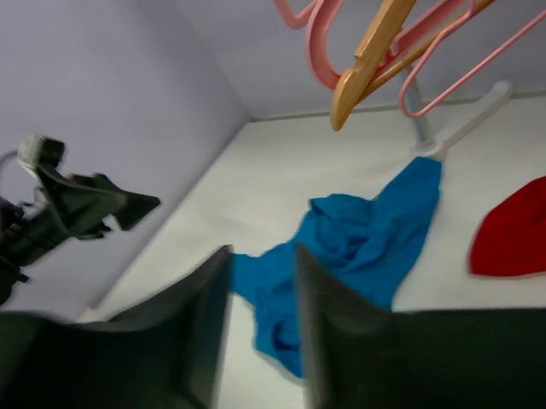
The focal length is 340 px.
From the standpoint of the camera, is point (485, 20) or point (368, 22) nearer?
point (485, 20)

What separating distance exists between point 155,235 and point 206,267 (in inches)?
34.23

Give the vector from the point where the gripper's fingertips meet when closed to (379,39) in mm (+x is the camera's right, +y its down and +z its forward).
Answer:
(86, -149, 111)

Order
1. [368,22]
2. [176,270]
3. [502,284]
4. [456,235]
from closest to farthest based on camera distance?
[502,284]
[456,235]
[368,22]
[176,270]

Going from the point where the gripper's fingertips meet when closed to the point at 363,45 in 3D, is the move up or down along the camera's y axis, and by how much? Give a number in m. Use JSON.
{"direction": "up", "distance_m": 0.147}

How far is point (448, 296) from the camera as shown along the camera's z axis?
0.42m

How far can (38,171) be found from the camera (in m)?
0.41

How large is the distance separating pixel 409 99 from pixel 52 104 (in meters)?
0.73

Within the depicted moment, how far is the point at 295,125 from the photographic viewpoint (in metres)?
0.91

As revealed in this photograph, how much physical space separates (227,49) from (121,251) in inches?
24.51

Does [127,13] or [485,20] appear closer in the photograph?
[485,20]

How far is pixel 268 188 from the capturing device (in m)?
0.78

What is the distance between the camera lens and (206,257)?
727 millimetres

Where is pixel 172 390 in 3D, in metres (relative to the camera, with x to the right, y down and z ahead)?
(-0.019, 0.035, 0.063)

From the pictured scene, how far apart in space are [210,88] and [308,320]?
3.362 feet

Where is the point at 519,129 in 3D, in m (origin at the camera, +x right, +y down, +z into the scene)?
(0.391, -0.123, 0.533)

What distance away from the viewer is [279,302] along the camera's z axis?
0.51 metres

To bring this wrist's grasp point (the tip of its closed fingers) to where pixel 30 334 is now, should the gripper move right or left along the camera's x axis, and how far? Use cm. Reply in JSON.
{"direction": "left", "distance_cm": 1.9}

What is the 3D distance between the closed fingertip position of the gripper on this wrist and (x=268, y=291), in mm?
394

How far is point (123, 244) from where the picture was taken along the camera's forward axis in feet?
2.87

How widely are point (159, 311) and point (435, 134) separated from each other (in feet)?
2.07

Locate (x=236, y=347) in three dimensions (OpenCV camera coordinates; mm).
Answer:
(-60, 223, 533)

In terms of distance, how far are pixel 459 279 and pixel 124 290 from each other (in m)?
0.71

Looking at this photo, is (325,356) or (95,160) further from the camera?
(95,160)

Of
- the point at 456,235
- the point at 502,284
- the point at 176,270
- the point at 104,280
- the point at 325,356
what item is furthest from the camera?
the point at 104,280

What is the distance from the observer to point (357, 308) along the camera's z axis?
0.08 m

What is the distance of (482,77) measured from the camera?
627mm
